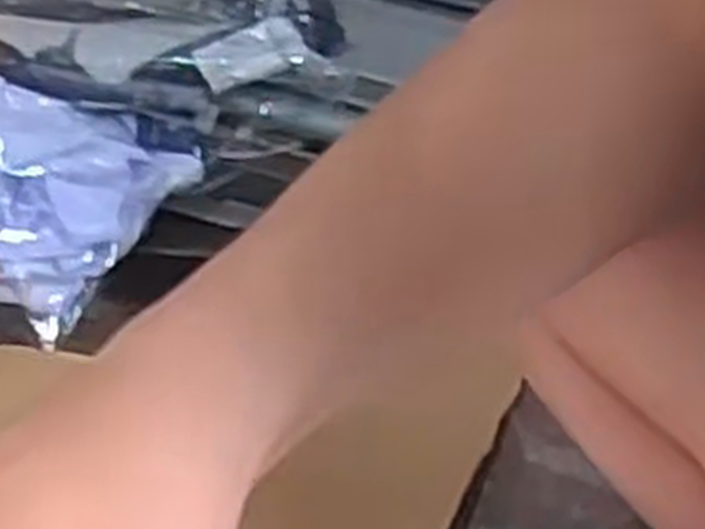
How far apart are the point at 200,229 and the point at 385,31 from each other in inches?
7.78

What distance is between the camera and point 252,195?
94.9 centimetres

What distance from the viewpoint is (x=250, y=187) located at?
94.0 cm

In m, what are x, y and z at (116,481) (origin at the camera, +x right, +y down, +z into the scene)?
(-0.047, 0.044, 0.268)

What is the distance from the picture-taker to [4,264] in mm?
862

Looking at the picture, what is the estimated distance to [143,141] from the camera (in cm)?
90.1

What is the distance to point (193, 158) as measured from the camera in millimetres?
905

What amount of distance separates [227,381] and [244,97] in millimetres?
631

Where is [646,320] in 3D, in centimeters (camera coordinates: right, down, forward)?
(10.9, 2.1, 47.3)

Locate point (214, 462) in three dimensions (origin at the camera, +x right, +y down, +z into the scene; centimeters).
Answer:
(-2.8, 4.1, 27.4)

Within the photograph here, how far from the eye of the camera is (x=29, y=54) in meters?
0.90

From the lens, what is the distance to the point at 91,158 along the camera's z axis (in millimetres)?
857

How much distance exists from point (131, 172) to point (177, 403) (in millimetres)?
616

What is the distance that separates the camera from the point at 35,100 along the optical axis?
85.9 centimetres

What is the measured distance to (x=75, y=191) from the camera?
2.800ft
